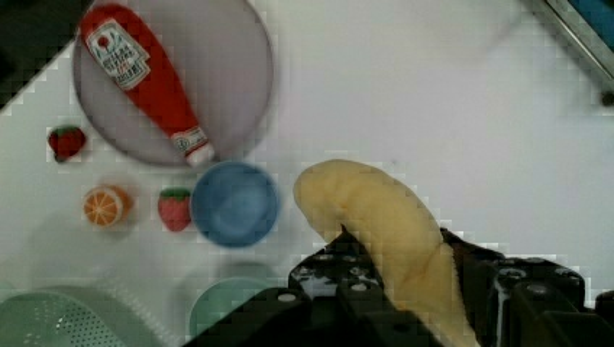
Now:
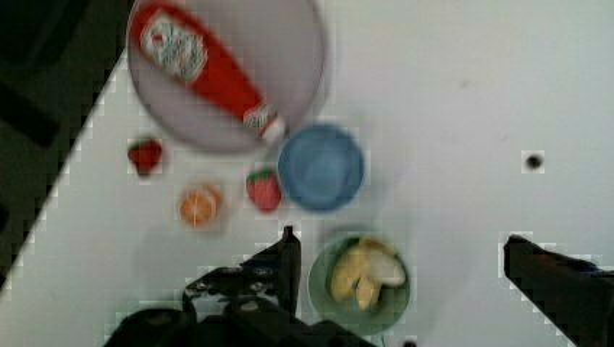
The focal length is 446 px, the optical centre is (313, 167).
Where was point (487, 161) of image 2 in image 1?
[563, 160]
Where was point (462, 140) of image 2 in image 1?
[544, 133]
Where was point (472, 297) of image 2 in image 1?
hidden
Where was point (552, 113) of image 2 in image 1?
out of view
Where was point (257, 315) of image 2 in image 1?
on the gripper
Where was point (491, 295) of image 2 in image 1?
hidden
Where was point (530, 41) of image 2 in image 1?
out of view
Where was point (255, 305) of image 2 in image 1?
on the gripper
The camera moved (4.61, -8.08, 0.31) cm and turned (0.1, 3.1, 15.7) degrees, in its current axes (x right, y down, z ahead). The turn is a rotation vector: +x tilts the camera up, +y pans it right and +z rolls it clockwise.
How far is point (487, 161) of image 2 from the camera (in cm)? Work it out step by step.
Match in image 1: (563, 160)
Lens distortion: small
Corrected for the turn = (563, 160) rotated by (-0.1, -3.1, -15.7) degrees = (522, 99)
Disparity in y = 99 − 161 = -62 px
Pixels from centre = 99 − 167 = -68 px
Depth = (focal length × move down − pixels from centre × move ahead) / disparity = (446 × (-8.08) − (-68) × 0.31) / (-62) = (-3603.68 − (-21.08)) / (-62) = -3582.6 / (-62) = 57.8 cm
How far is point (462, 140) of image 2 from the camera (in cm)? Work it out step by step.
Match in image 1: (544, 133)
Lens distortion: small
Corrected for the turn = (544, 133) rotated by (-0.1, -3.1, -15.7) degrees = (497, 78)
Disparity in y = 78 − 140 = -62 px
Pixels from centre = 78 − 167 = -89 px
Depth = (focal length × move down − pixels from centre × move ahead) / disparity = (446 × (-8.08) − (-89) × 0.31) / (-62) = (-3603.68 − (-27.59)) / (-62) = -3576.09 / (-62) = 57.7 cm
